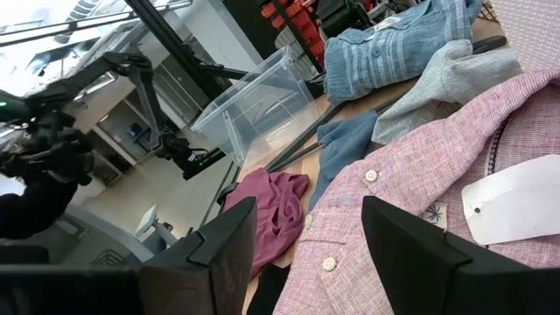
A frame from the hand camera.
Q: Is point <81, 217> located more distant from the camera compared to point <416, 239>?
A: Yes.
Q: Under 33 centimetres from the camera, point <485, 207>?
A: Yes.
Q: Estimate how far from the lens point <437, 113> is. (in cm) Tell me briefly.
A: Estimated at 32.1 centimetres.
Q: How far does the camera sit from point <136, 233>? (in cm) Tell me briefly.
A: Close to 138.2 centimetres.
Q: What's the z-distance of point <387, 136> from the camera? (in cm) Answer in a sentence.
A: I'd estimate 34.8 centimetres.
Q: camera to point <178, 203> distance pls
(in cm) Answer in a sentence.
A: I'd estimate 380.0 centimetres.
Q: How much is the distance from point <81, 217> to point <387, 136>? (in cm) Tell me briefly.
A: ~141.7 centimetres
